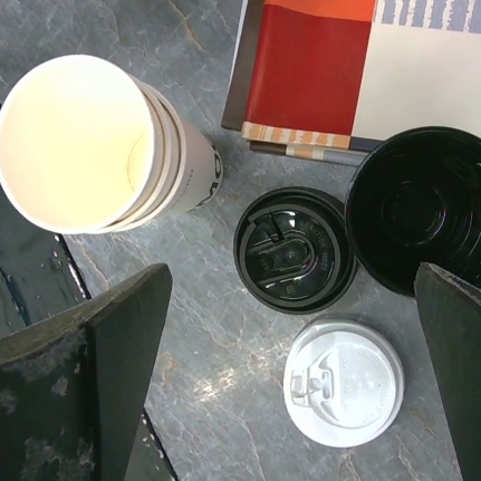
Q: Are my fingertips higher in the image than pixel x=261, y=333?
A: yes
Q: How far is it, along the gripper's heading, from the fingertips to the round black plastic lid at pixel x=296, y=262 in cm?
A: 8.5 cm
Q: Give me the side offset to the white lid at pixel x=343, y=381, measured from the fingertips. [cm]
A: right by 3.5 cm
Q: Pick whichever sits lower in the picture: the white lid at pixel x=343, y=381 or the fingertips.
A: the white lid at pixel x=343, y=381
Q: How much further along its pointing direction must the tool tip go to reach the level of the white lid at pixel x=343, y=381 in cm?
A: 3.2 cm
